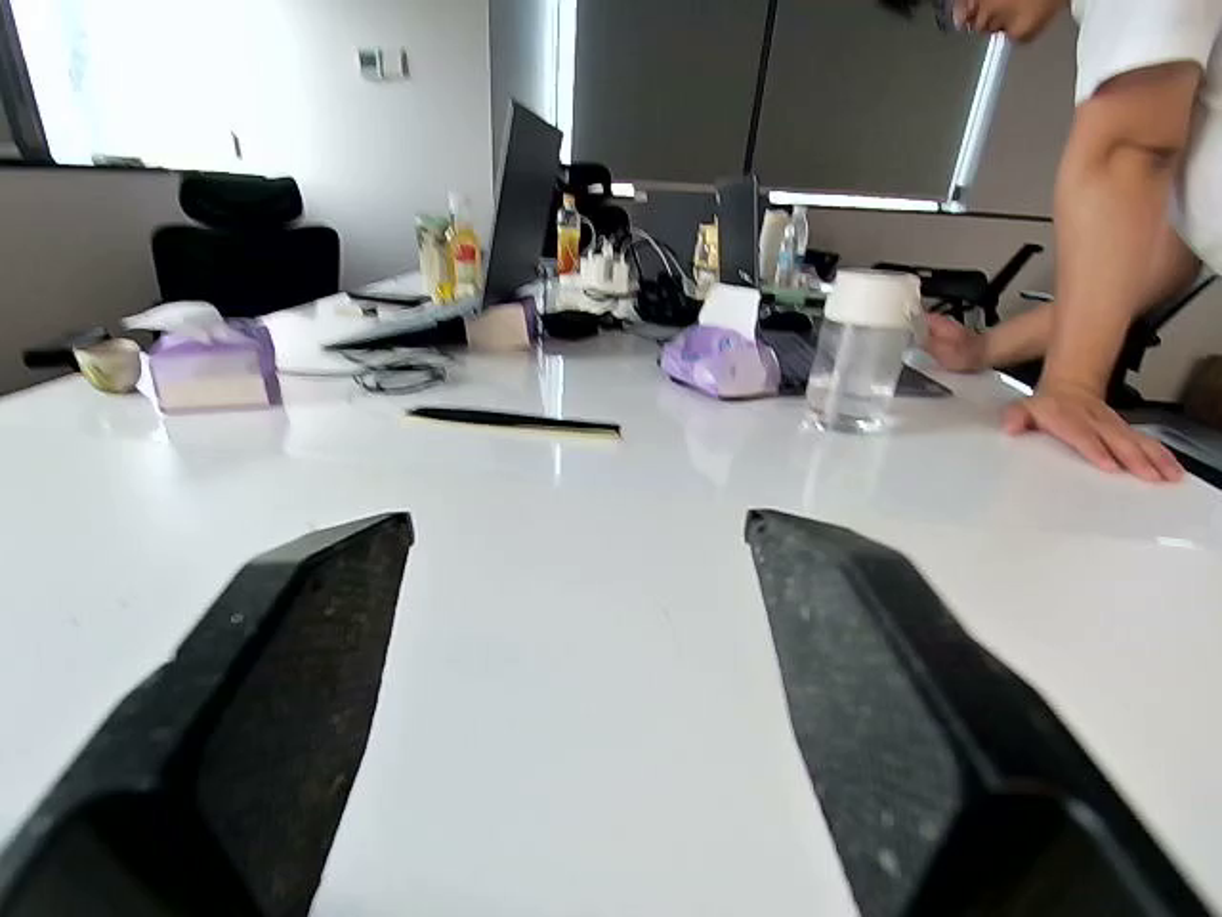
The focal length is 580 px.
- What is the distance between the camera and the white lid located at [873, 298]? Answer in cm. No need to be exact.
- 55 cm
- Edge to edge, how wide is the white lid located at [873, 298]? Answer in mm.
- 50 mm
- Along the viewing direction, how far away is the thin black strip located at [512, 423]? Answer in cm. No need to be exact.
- 58 cm
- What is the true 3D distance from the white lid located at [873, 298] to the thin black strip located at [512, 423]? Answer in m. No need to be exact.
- 0.36 m
